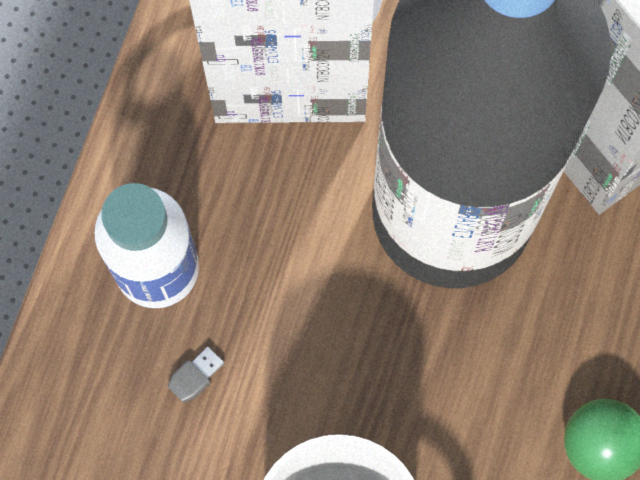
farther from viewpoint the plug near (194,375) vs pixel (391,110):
plug near (194,375)
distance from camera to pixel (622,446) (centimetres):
75.5
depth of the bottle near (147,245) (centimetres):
72.7
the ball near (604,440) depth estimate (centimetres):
75.5
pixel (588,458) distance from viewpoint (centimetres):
76.0
